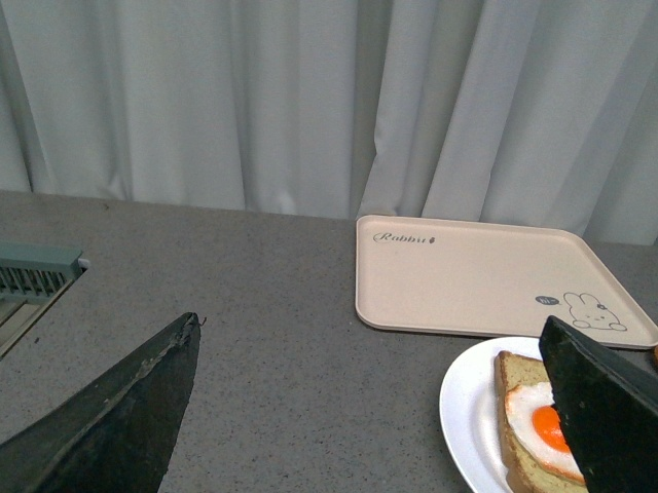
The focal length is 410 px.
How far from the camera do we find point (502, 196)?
26.46 inches

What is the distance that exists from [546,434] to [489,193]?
42.2 cm

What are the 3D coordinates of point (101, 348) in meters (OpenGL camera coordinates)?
(-0.245, -0.103, -0.439)

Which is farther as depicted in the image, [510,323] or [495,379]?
[510,323]

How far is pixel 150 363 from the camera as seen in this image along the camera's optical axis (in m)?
0.08

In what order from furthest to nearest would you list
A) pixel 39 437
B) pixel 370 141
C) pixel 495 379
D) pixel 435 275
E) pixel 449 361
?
pixel 370 141 > pixel 435 275 > pixel 449 361 > pixel 495 379 > pixel 39 437

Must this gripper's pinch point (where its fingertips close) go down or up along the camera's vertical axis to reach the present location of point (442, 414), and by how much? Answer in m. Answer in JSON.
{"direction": "down", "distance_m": 0.120}

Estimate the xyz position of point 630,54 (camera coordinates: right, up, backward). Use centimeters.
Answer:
(40.0, 26.2, -53.9)

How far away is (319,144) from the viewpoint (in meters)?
0.63

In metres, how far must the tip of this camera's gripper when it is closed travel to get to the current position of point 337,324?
0.39

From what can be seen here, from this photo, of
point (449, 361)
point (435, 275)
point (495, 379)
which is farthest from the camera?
point (435, 275)

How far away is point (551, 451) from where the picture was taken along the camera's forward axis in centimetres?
33.8

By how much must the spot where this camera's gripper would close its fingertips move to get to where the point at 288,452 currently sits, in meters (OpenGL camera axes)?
(-0.043, -0.151, -0.251)

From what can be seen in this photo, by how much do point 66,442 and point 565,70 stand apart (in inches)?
26.43

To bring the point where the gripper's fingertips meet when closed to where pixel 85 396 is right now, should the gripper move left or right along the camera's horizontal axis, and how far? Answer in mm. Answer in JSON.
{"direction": "left", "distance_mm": 50}

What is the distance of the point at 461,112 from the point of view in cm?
58.0

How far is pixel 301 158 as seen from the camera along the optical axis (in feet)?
2.13

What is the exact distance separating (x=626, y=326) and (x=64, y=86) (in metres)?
0.86

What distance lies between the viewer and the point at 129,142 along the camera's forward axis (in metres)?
0.66

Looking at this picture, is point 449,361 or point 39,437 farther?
point 449,361

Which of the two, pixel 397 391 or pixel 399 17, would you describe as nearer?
pixel 397 391

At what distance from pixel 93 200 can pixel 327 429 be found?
59.2 cm

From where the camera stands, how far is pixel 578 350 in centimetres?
8.4

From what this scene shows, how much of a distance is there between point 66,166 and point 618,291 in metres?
0.89

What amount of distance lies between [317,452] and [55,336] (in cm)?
31.8

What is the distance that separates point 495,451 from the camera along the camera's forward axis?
363 mm

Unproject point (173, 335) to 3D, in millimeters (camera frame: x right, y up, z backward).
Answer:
(-33, -17, -86)
